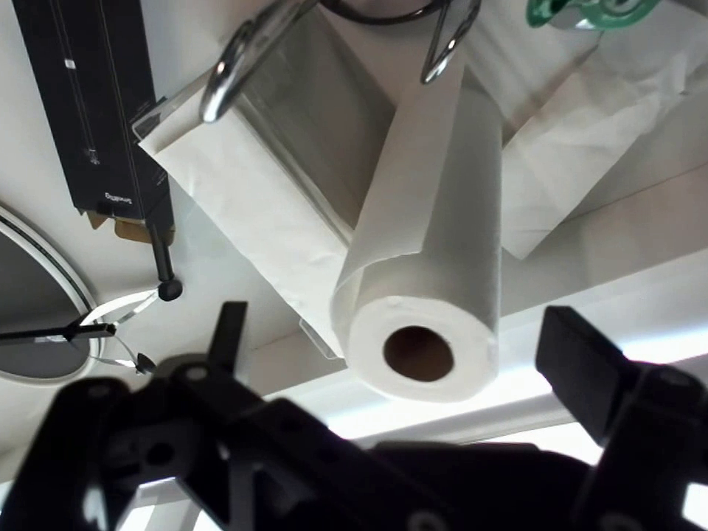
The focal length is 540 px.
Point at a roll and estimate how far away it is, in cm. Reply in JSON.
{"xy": [416, 296], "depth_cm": 27.6}
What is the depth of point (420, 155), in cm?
35.5
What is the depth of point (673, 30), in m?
0.390
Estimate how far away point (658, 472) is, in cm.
8.1
